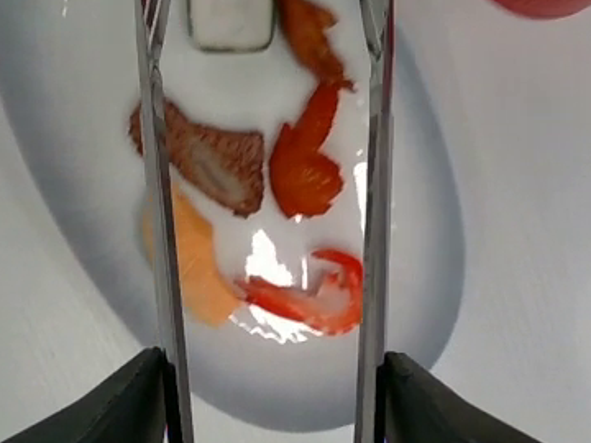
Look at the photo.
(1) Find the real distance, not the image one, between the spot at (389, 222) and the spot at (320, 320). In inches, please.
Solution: Best guess: 2.6 inches.
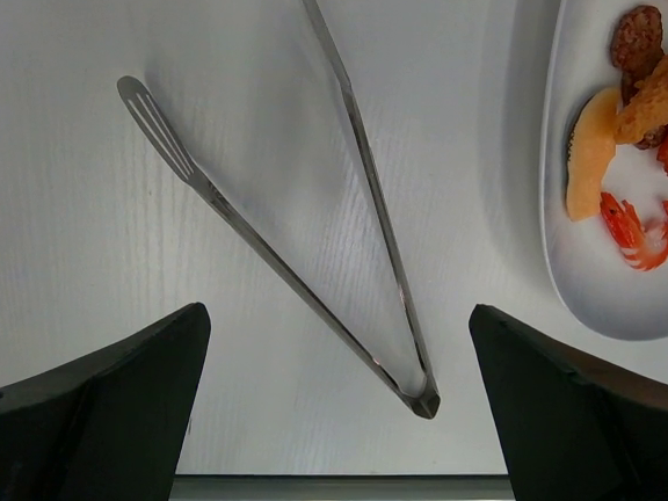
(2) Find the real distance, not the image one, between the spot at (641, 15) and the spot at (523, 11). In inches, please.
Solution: Best guess: 2.6 inches.
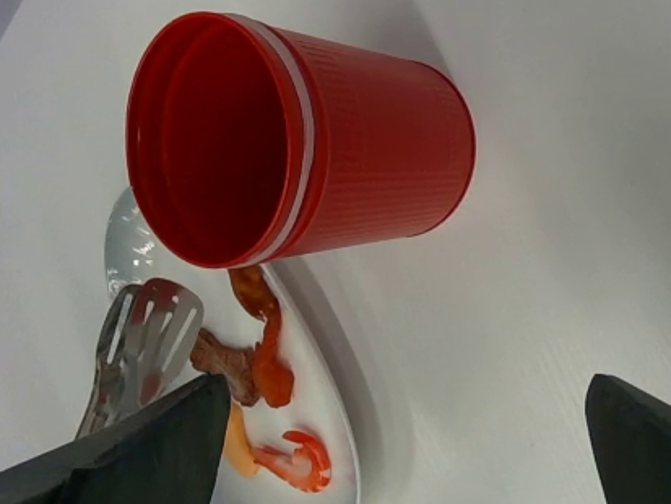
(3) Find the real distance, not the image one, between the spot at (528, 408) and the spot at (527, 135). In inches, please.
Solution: Best guess: 6.1 inches.
